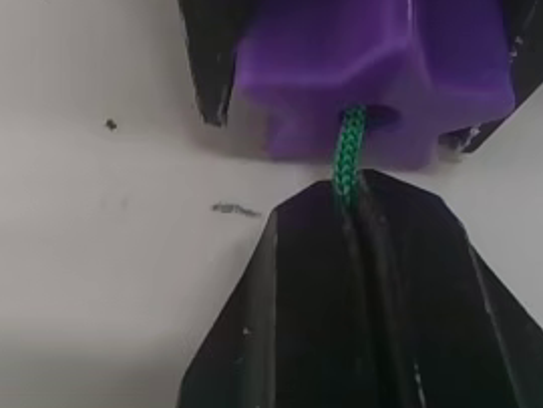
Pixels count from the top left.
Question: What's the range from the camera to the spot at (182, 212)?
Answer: 9.6 cm

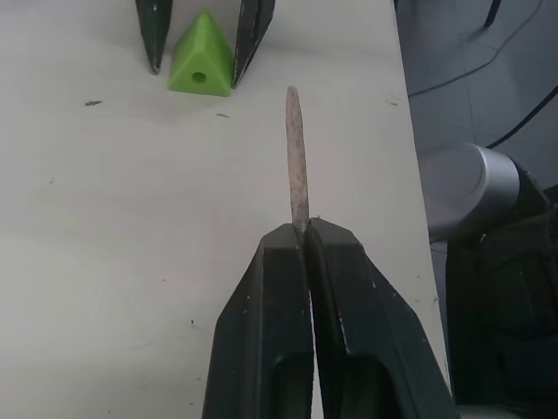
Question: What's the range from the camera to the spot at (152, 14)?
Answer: 17.9 cm

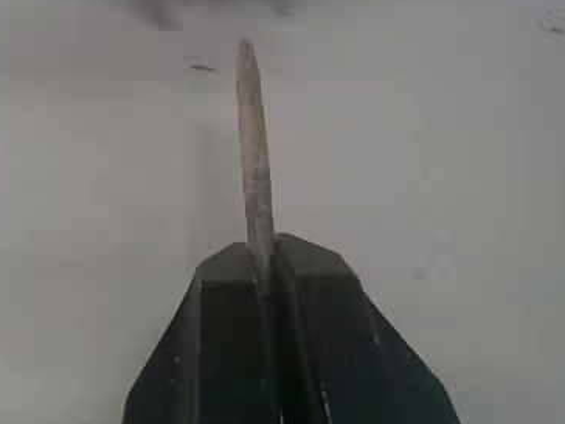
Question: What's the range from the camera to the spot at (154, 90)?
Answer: 14.0 cm

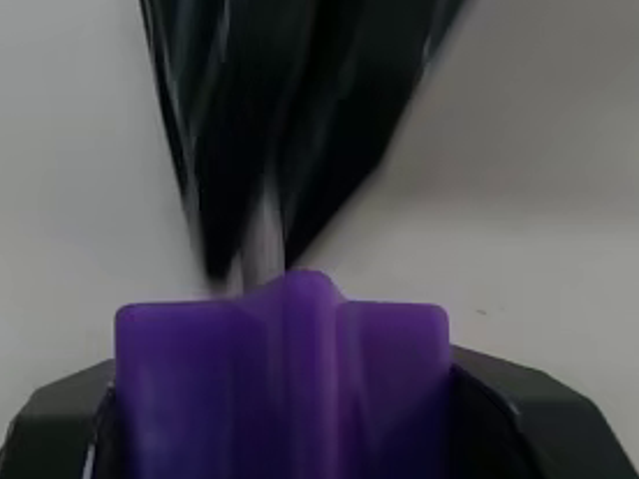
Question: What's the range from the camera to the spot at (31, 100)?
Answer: 10.8 cm

